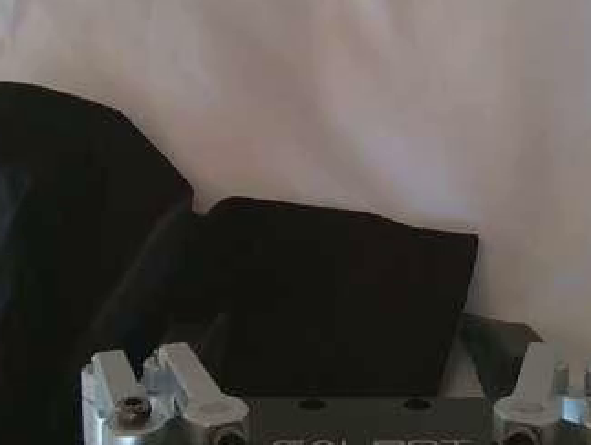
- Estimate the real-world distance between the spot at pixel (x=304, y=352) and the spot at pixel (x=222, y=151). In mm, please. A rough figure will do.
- 90 mm
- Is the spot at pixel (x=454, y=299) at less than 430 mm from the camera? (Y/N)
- Y
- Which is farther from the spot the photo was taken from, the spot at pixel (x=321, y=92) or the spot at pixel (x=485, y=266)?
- the spot at pixel (x=321, y=92)
